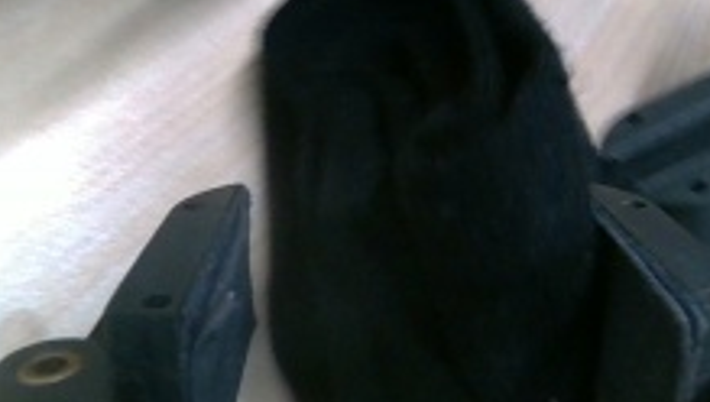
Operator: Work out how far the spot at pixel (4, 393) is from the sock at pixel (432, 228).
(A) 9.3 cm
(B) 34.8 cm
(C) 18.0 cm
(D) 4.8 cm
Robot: (D) 4.8 cm
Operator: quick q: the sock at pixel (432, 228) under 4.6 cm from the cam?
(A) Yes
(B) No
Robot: (B) No
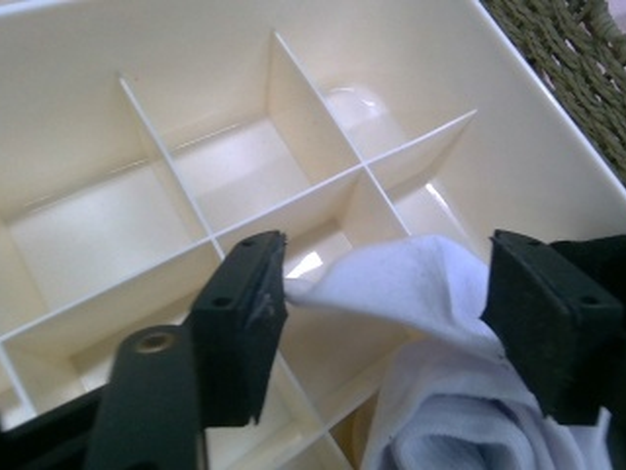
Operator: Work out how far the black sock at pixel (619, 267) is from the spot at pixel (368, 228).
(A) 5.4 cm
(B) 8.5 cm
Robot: (B) 8.5 cm
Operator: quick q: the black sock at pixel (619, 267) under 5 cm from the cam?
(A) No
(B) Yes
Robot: (A) No
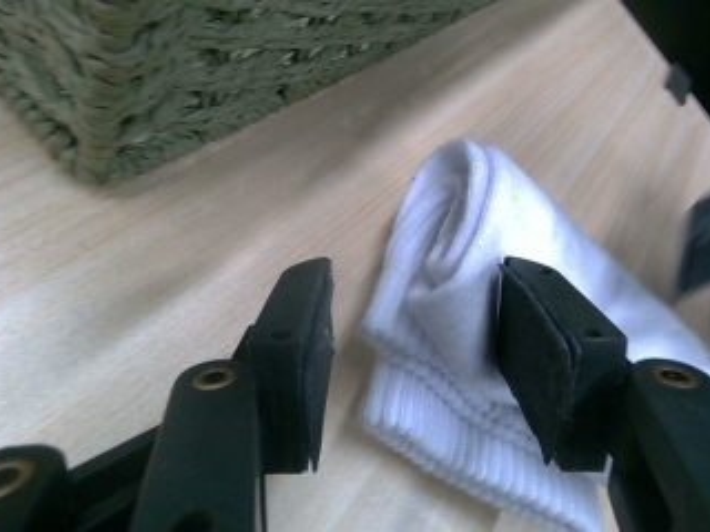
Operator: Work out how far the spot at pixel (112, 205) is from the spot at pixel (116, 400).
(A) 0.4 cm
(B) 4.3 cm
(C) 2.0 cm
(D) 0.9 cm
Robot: (B) 4.3 cm
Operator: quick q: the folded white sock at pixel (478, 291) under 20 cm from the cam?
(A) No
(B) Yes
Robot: (B) Yes
